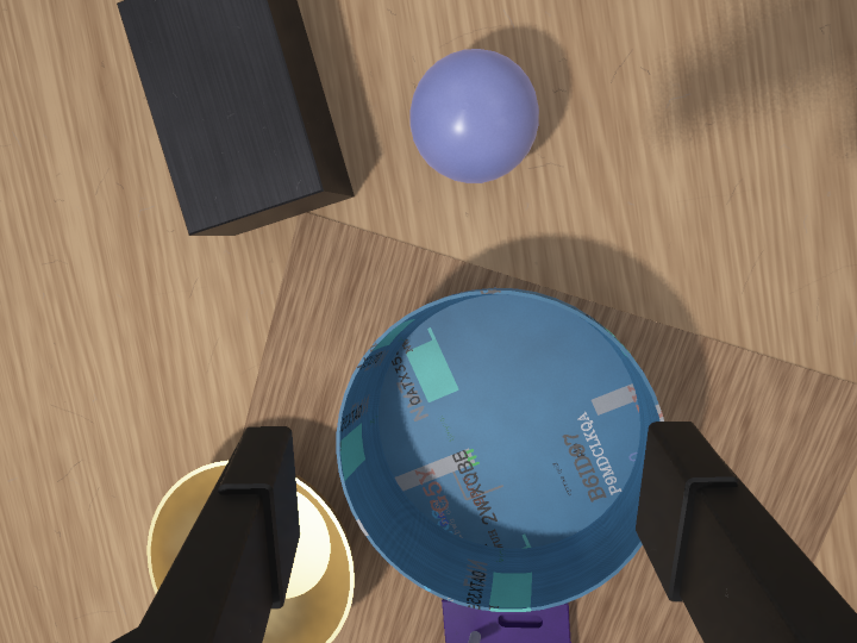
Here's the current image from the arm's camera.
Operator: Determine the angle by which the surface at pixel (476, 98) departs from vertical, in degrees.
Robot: 80
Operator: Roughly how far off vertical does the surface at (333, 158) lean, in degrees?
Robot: 0
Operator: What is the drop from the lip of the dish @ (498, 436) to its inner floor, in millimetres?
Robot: 50
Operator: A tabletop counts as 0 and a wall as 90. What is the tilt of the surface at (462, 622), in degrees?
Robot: 0
